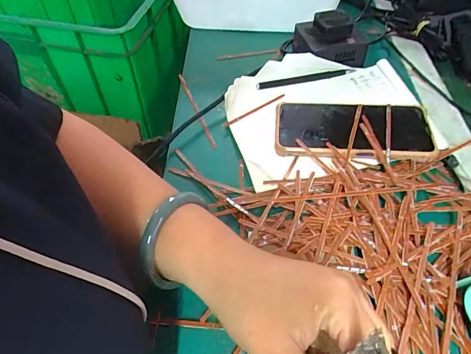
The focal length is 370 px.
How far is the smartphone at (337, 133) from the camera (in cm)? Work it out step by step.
Edge pixels: (276, 129), (431, 132)
Real size across the line of sight ≈ 16.4 cm
Size in the image = √((431 − 276)² + (132 − 129)²) = 155 px
Distance from the camera = focal length × real size ÷ size in the image = 370 × 16.4 ÷ 155 = 39.1 cm
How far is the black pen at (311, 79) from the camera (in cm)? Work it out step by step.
Edge pixels: (256, 86), (356, 70)
Real size across the line of sight ≈ 12.4 cm
Size in the image = √((356 − 256)² + (86 − 70)²) = 101 px
Distance from the camera = focal length × real size ÷ size in the image = 370 × 12.4 ÷ 101 = 45.4 cm
